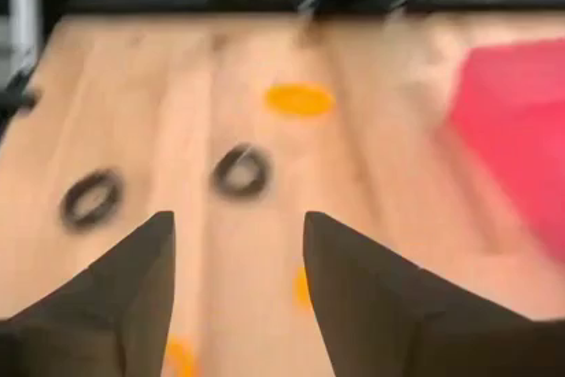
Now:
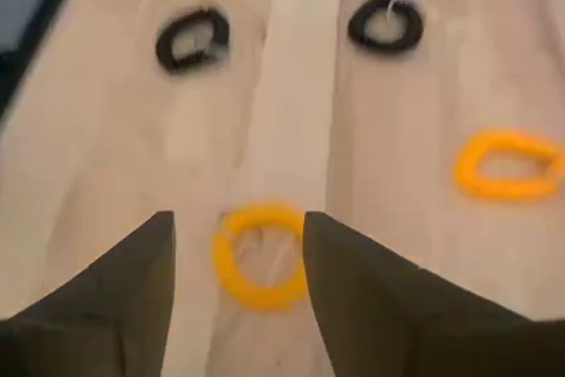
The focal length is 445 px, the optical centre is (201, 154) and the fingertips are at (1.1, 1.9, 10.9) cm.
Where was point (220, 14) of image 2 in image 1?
[115, 175]
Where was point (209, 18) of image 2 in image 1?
[105, 180]
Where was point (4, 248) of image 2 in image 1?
out of view
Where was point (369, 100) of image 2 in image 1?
[231, 238]
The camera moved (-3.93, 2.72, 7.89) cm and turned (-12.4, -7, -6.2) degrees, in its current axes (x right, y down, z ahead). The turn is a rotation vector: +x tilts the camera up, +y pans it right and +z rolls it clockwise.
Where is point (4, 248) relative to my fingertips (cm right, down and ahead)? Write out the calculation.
In image 1: out of view, so can't triangulate
Depth by eye ≈ 23.1 cm
Right of the camera = (x - centre x) × depth / focal length = (4 - 201) × 23.1 / 445 = -10.2 cm
Down from the camera = (y - centre y) × depth / focal length = (248 - 154) × 23.1 / 445 = 4.9 cm
From the fingertips = (right, down, depth) - fingertips = (-10.2, 4.9, 23.1) - (1.1, 1.9, 10.9) = (-11.3, 3.0, 12.2) cm
Between the fingers? no
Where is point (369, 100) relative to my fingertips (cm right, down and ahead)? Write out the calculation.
In image 1: (231, 238)
Lens distortion: small
With the camera's turn undone = (231, 238) rotated by (12.4, 7, 6.2) degrees = (281, 147)
Shift in x = 281 - 369 = -88 px
Pixels from centre = 281 - 201 = 80 px
Depth = (focal length × move right - pixels from centre × move ahead) / shift = (445 × (-3.93) - 80 × 7.89) / (-88) = (-1748.85 - 631.2) / (-88) = -2380.05 / (-88) = 27.0 cm
Right of the camera = (x - centre x) × depth / focal length = (369 - 201) × 27.0 / 445 = 10.2 cm
Down from the camera = (y - centre y) × depth / focal length = (100 - 154) × 27.0 / 445 = -3.3 cm
From the fingertips = (right, down, depth) - fingertips = (10.2, -3.3, 27.0) - (1.1, 1.9, 10.9) = (9.1, -5.2, 16.1) cm
Between the fingers? no
